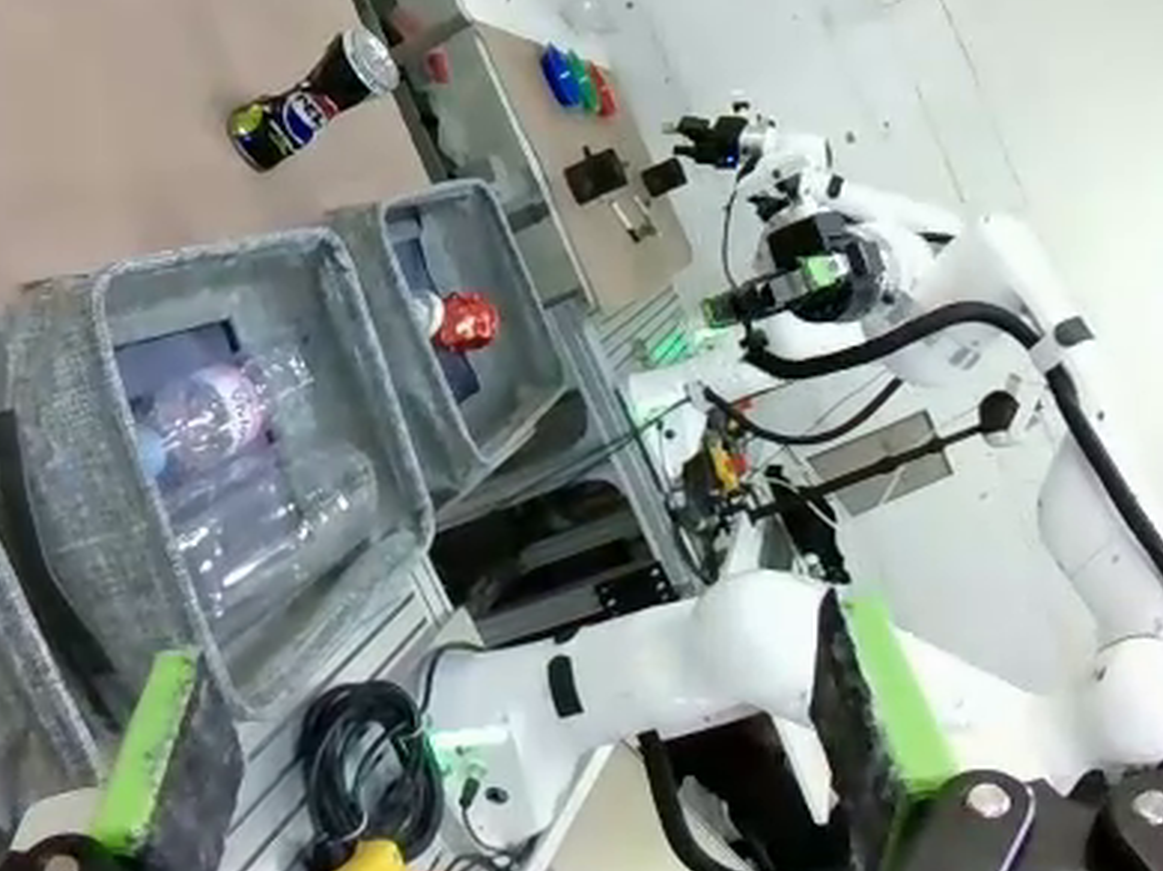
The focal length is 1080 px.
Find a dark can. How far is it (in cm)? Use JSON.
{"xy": [275, 129], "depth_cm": 80.9}
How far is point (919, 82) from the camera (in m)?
3.23
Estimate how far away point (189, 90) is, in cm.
78.1
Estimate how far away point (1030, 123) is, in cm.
314.0
